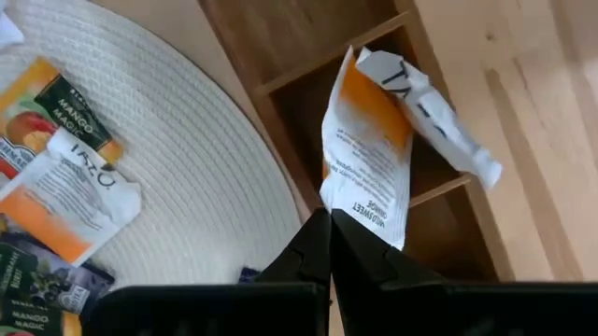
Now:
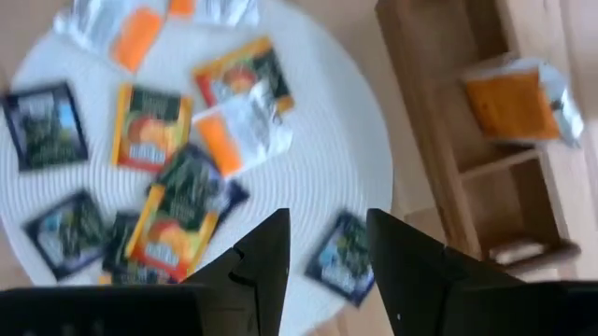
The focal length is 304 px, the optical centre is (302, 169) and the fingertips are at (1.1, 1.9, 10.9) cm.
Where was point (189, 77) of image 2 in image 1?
out of view
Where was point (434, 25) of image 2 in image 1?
out of view
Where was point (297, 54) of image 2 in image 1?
[101, 73]
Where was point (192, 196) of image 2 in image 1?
[39, 296]
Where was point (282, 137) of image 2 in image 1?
[123, 200]
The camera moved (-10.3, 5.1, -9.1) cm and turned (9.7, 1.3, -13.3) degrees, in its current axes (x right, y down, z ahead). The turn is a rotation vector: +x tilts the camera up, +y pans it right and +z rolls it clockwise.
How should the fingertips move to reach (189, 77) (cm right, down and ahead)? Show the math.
Same point in image 1: out of view, so can't triangulate
Depth by eye ~ 27.4 cm
Right of the camera = (x - centre x) * depth / focal length = (189 - 302) * 27.4 / 304 = -10.2 cm
Down from the camera = (y - centre y) * depth / focal length = (77 - 169) * 27.4 / 304 = -8.3 cm
From the fingertips = (right, down, depth) - fingertips = (-10.2, -8.3, 27.4) - (1.1, 1.9, 10.9) = (-11.3, -10.2, 16.5) cm
If I closed now, would that point be between the fingertips? no
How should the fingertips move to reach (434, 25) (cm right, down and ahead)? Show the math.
Same point in image 1: out of view, so can't triangulate
Depth by eye ~ 26.5 cm
Right of the camera ~ 11.7 cm
Down from the camera ~ -12.7 cm
From the fingertips = (right, down, depth) - fingertips = (11.7, -12.7, 26.5) - (1.1, 1.9, 10.9) = (10.6, -14.6, 15.6) cm
If I closed now, would that point be between the fingertips? no
